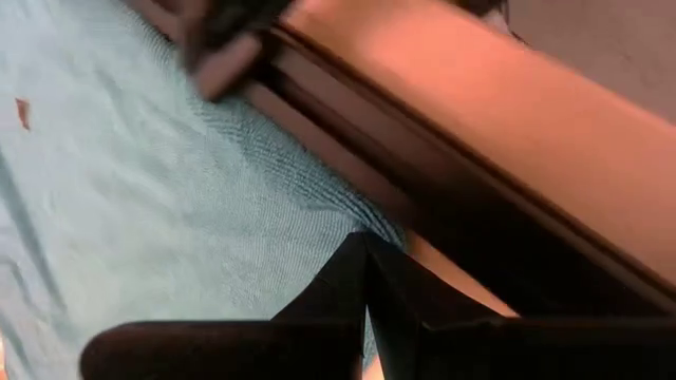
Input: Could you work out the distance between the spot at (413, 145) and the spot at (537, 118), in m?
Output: 0.029 m
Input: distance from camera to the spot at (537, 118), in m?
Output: 0.081 m
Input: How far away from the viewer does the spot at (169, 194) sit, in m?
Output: 0.170 m
